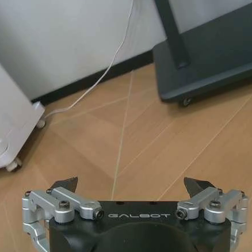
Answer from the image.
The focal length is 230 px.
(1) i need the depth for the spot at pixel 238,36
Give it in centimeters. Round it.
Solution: 68 centimeters.
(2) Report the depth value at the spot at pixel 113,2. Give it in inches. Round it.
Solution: 35 inches.
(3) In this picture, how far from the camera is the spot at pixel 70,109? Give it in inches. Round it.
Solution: 41 inches.
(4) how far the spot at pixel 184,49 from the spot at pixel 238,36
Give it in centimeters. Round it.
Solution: 18 centimeters.
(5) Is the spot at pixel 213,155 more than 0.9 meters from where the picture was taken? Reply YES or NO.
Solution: NO.
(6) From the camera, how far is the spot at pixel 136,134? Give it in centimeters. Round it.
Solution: 68 centimeters.
